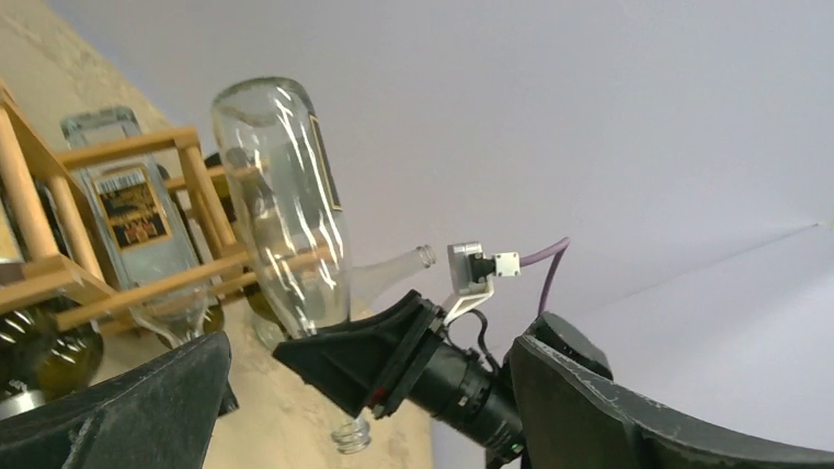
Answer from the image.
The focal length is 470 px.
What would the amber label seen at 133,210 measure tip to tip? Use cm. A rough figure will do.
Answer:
7 centimetres
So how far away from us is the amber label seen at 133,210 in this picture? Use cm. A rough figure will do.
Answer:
41 centimetres
